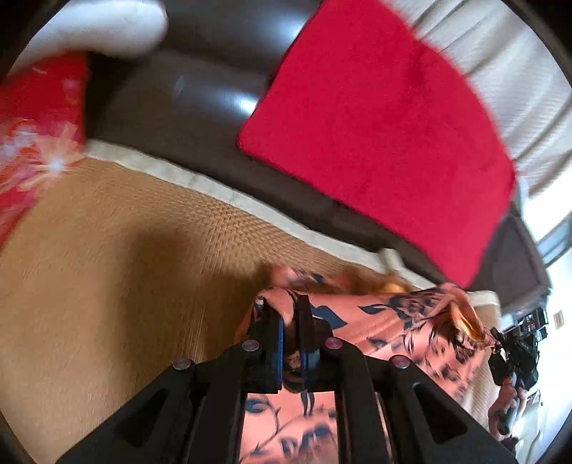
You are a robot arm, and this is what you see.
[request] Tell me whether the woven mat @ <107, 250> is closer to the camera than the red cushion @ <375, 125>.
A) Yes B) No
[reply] A) Yes
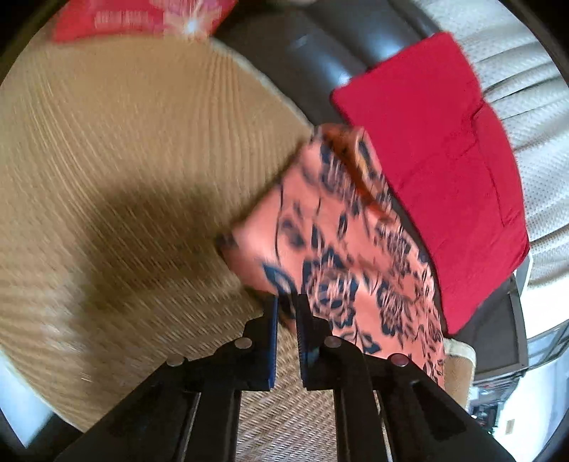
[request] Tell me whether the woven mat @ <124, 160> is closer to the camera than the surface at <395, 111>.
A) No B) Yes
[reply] B) Yes
